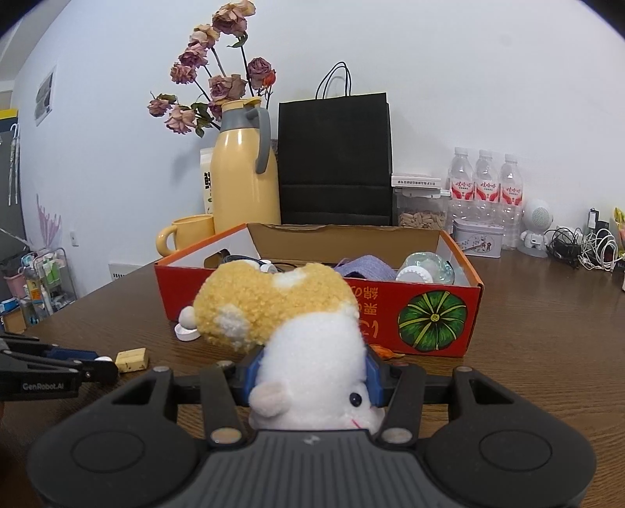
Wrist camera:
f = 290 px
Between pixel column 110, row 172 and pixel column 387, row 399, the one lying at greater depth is pixel column 110, row 172.
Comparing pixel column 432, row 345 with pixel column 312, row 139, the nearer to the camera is pixel column 432, row 345.
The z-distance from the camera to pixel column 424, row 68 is 522 mm.
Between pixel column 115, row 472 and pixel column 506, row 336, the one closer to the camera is pixel column 115, row 472.
